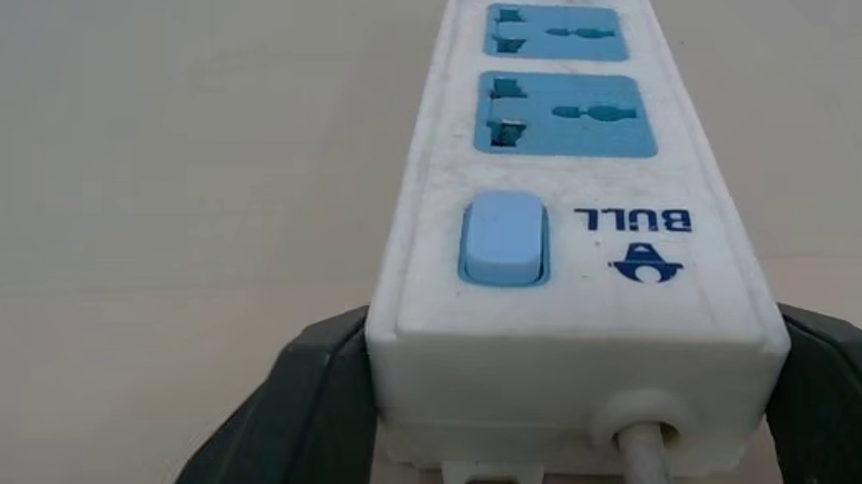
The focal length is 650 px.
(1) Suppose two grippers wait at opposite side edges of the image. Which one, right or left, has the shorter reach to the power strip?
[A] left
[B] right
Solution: B
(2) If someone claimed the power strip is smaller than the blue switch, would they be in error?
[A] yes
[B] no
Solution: A
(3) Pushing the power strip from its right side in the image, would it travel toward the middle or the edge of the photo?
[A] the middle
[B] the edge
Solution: A
